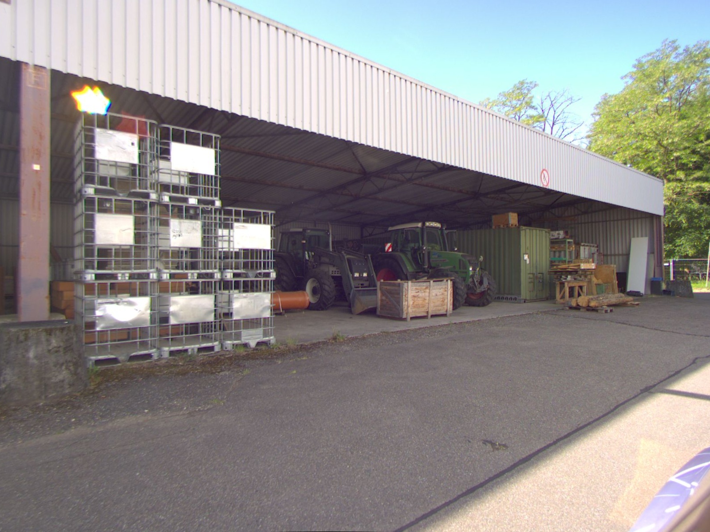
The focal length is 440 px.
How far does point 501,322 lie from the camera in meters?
11.3

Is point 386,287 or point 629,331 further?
point 386,287

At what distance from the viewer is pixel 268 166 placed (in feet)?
51.9

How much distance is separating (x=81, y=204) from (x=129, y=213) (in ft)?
2.91

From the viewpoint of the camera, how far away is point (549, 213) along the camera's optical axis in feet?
90.0

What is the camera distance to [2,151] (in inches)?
486

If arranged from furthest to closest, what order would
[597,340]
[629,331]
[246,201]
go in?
[246,201], [629,331], [597,340]

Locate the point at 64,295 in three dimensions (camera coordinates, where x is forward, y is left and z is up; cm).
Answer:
(681, 466, -46)

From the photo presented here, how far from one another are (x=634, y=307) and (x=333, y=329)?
1114 cm

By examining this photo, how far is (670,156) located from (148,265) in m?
36.5

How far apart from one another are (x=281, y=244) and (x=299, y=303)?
3.90 metres

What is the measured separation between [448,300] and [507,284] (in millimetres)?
6393

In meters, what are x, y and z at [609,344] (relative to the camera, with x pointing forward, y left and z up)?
(8.12, -4.52, -1.34)

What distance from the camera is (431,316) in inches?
467

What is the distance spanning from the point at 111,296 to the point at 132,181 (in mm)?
2028

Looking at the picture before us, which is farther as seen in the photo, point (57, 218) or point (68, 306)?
point (57, 218)

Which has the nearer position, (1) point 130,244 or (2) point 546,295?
(1) point 130,244

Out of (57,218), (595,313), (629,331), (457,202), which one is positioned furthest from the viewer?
(457,202)

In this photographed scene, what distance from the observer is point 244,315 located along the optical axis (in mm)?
7297

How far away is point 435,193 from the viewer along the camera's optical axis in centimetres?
2230

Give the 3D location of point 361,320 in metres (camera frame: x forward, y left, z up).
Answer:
(11.08, -0.17, -1.33)

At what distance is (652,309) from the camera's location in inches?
575

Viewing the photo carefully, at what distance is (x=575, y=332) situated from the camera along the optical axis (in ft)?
31.3
